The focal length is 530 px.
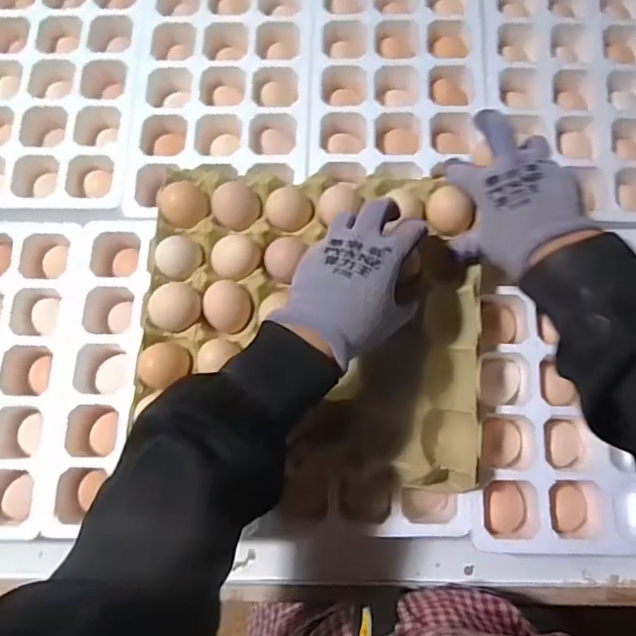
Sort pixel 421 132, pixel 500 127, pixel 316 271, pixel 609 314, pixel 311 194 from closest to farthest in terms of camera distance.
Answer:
pixel 609 314 → pixel 316 271 → pixel 500 127 → pixel 311 194 → pixel 421 132

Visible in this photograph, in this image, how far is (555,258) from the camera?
329 millimetres

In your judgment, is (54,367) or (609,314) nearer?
(609,314)

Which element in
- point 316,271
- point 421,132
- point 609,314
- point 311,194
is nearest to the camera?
point 609,314

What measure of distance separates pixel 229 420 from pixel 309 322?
0.259 ft

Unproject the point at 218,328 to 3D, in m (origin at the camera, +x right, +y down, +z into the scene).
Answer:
(-0.088, 0.010, 0.486)

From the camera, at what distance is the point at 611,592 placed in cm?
47.3

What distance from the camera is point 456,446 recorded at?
1.415 feet

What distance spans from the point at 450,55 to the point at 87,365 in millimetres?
501

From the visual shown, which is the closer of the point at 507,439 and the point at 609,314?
the point at 609,314

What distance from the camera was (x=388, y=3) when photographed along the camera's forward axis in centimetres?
61.1

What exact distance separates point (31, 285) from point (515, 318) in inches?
19.36

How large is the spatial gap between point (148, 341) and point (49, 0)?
450mm

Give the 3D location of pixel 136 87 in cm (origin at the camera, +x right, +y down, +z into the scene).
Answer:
(-19.2, -24.7, 58.9)

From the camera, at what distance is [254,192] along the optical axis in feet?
1.63

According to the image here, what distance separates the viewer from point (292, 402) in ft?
1.08

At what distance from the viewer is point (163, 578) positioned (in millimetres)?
273

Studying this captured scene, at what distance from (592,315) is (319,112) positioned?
1.200ft

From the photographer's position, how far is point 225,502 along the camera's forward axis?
0.30 metres

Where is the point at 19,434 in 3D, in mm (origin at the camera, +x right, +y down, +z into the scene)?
(-287, 114, 543)

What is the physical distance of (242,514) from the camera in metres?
0.33

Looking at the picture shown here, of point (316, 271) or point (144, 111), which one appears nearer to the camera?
point (316, 271)

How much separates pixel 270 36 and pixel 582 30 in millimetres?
356
